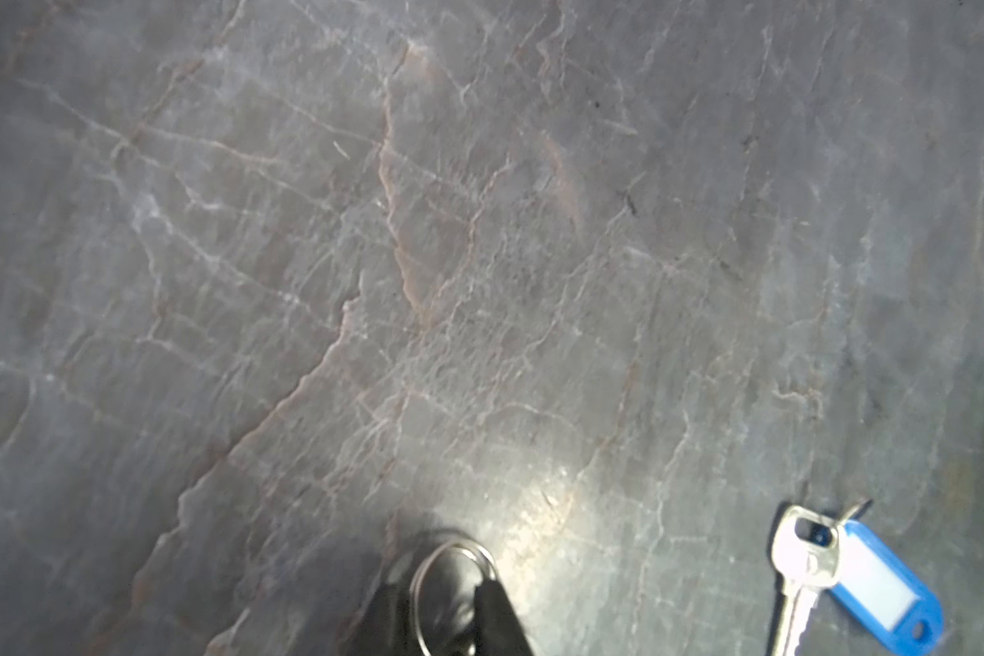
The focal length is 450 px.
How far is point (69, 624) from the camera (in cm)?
8.3
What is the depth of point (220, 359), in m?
0.092
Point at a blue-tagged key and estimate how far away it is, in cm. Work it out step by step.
Location: (885, 596)
Endpoints: (855, 616), (906, 565)
Size in pixels = sqrt((906 - 855)^2 + (616 - 565)^2) = 72 px
Actual size ≈ 2.2 cm
Depth = focal length * actual size / size in pixels = 450 * 2.2 / 72 = 13.8 cm
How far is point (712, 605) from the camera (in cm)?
12.7
